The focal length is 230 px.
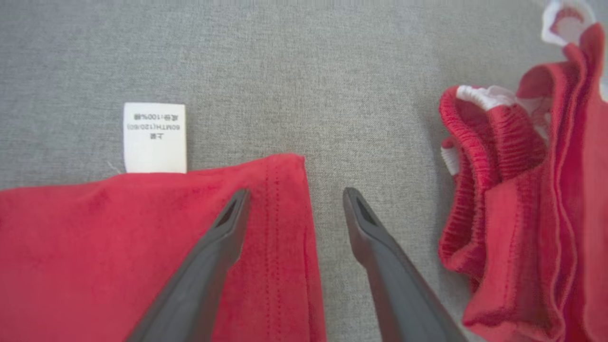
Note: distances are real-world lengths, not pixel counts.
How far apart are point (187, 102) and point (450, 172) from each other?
0.15m

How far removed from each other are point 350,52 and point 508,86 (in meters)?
0.12

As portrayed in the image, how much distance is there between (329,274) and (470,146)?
0.300 feet

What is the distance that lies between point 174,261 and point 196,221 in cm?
2.1

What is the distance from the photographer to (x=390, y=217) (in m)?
0.12

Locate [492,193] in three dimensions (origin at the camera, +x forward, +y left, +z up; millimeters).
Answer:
(99, -82, -2)

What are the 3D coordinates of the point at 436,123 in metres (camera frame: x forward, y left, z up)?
(0.143, -0.083, 0.041)

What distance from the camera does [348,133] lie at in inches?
5.18

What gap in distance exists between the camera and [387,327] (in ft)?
0.21

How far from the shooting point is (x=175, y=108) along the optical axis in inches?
4.27

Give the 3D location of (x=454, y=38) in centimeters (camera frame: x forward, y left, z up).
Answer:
(16.6, -11.2, 11.2)

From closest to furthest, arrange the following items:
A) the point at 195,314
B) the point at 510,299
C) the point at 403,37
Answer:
1. the point at 195,314
2. the point at 510,299
3. the point at 403,37

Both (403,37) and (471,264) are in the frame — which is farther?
(403,37)

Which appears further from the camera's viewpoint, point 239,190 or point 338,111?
point 338,111

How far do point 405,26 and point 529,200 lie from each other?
0.461ft

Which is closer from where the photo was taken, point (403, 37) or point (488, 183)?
point (488, 183)

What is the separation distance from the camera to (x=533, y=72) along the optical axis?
9.2 cm

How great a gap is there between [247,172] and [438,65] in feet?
0.48

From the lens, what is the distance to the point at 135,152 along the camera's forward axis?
103 mm

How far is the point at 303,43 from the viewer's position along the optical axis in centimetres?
14.3

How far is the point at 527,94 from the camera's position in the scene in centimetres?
10.1

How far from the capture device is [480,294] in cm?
9.6

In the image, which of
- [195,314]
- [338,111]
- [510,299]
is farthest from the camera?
[338,111]
